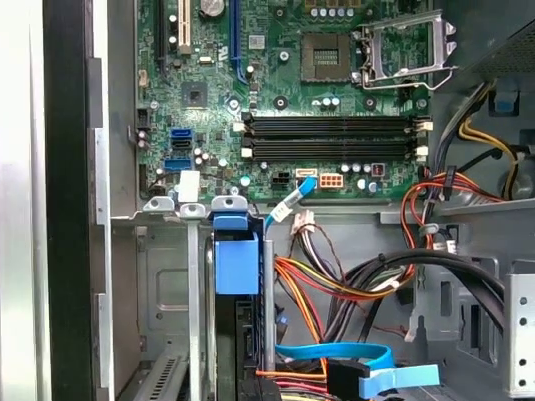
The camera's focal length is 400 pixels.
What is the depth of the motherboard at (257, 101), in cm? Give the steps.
True span: about 24.4 cm
Opposite edges: (138, 101), (428, 101)
Apparent span = 428 - 138 = 290 px
Distance from the camera = focal length * true span / apparent span = 400 * 24.4 / 290 = 33.7 cm
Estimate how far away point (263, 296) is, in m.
0.205
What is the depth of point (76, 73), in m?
0.175
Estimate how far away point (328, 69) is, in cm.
32.9
